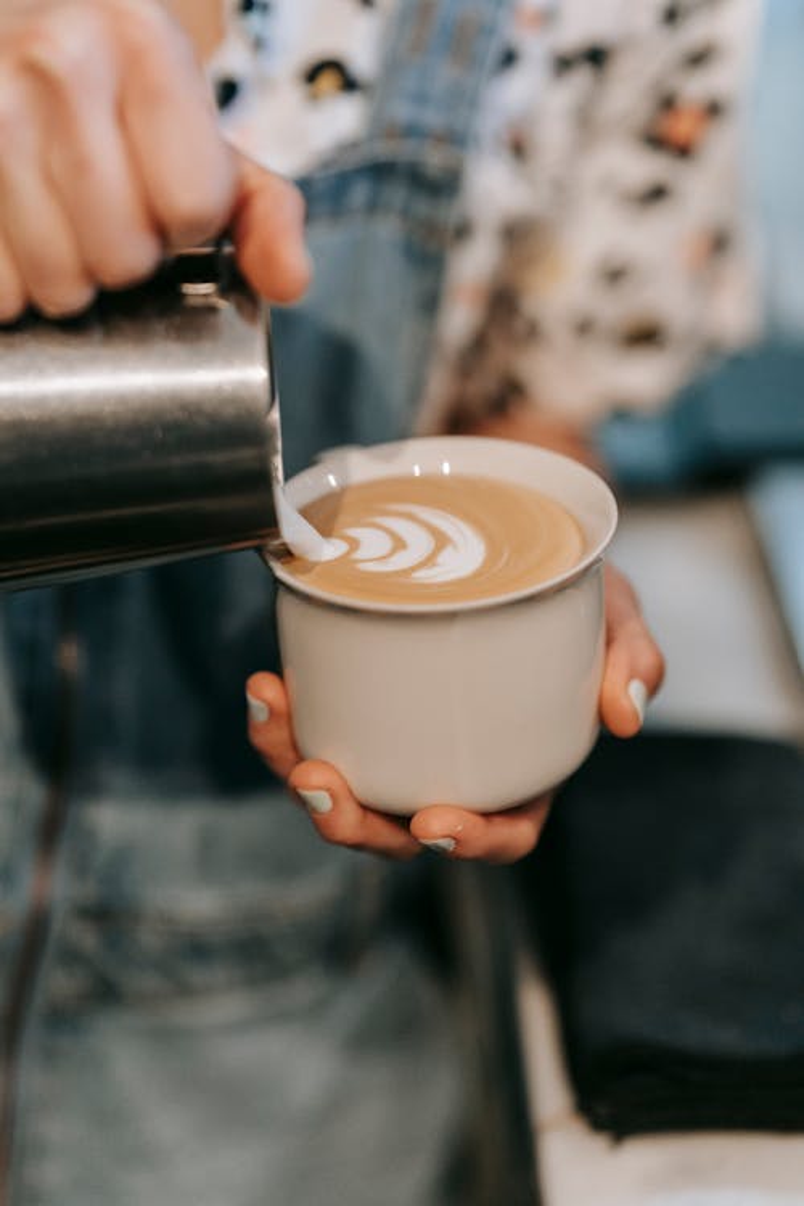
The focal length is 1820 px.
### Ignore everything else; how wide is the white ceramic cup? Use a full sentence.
A grasp on the white ceramic cup requires a jaw opening of about 9.4 cm.

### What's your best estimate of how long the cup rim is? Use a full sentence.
The maximum extent of the cup rim is roughly 9.2 cm.

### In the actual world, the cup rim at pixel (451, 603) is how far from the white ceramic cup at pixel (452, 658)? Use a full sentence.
The cup rim at pixel (451, 603) and the white ceramic cup at pixel (452, 658) sit about 1.5 cm from each other.

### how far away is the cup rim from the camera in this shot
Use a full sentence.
The image puts the cup rim at a depth of 46.1 cm.

